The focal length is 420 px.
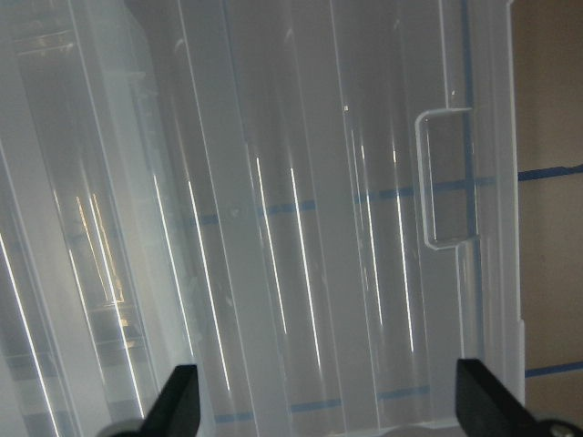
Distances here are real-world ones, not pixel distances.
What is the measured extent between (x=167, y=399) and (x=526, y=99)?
45.3cm

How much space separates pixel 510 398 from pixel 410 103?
0.359 m

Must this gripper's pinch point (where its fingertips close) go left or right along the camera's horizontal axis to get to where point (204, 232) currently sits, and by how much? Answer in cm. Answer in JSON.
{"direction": "left", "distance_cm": 11.0}

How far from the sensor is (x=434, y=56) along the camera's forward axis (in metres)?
0.423

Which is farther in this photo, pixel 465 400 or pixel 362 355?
pixel 362 355

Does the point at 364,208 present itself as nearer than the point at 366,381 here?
Yes

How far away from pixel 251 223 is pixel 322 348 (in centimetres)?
16.7

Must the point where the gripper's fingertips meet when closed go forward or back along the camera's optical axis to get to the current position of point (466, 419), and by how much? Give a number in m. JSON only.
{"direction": "back", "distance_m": 0.021}

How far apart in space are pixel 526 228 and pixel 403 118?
7.32 inches

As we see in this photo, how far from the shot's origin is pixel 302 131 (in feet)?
1.420

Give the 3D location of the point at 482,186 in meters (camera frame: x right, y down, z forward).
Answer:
(0.200, -0.032, 0.453)

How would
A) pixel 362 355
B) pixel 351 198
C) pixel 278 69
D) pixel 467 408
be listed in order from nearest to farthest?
pixel 467 408 → pixel 278 69 → pixel 351 198 → pixel 362 355

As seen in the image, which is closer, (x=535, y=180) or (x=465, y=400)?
(x=465, y=400)

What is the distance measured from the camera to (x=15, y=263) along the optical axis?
1.449ft

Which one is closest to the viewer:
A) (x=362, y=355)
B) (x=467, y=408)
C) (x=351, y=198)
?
(x=467, y=408)

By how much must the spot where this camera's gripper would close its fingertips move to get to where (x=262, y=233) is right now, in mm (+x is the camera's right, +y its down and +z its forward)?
(-48, -41, 293)

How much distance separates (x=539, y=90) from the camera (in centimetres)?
43.5

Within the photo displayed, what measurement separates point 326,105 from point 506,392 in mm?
349

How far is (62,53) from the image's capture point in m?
0.404

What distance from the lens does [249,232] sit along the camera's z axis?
452mm

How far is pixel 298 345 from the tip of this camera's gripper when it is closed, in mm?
335

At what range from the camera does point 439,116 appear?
0.436 metres

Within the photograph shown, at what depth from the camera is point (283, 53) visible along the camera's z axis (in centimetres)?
41.6

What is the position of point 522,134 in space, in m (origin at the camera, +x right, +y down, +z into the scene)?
(0.238, -0.086, 0.444)

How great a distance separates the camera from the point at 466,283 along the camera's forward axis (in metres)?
0.476

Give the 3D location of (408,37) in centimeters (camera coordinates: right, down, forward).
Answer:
(11.1, -17.7, 41.8)

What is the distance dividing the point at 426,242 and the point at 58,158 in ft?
1.296
